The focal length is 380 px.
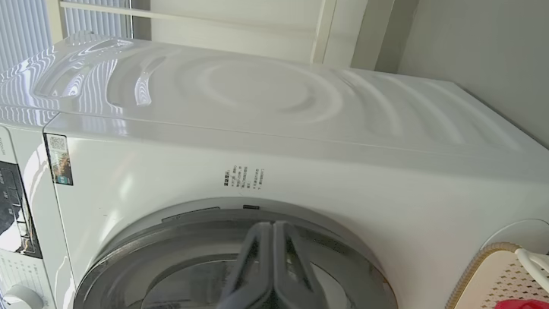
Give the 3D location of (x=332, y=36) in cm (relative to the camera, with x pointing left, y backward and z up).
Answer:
(-17.7, -117.7, 36.6)

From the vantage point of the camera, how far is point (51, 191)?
0.432m

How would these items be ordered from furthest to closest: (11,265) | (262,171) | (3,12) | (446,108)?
1. (3,12)
2. (446,108)
3. (11,265)
4. (262,171)

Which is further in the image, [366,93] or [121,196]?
[366,93]

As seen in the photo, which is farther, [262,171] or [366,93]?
[366,93]

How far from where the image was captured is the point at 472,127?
1.817 feet

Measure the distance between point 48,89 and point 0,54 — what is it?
0.936 meters

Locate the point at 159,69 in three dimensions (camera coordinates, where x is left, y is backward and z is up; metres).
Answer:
(0.186, -0.595, 0.136)

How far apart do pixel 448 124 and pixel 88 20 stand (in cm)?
105.8

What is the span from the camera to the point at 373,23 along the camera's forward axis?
43.72 inches

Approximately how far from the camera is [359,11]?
115.0 cm

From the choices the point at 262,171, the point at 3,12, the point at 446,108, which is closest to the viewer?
the point at 262,171

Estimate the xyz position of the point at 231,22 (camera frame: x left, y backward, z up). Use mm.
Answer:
(135, -1142, 400)

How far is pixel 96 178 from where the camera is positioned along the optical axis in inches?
16.61

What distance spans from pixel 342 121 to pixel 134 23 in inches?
34.52

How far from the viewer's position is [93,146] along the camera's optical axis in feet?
1.319

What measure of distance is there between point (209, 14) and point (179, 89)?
2.238ft

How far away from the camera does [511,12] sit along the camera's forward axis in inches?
26.69

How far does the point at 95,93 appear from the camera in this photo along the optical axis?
0.485 m

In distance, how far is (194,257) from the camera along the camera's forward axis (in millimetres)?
462

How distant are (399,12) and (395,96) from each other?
0.498 meters

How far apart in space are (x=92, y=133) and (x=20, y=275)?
0.286 m

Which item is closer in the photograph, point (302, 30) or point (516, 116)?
point (516, 116)
